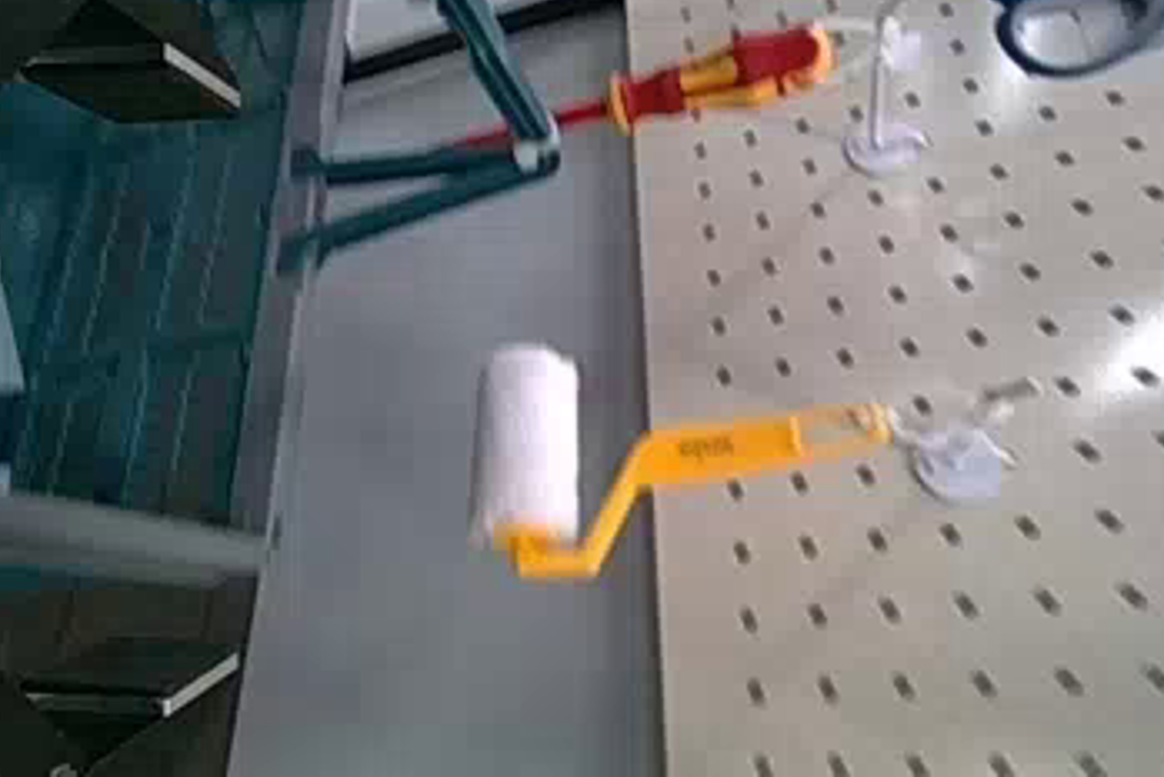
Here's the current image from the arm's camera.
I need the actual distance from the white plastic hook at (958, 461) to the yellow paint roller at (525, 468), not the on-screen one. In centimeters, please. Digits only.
18.5
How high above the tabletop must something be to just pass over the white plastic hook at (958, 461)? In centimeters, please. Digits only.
3.8
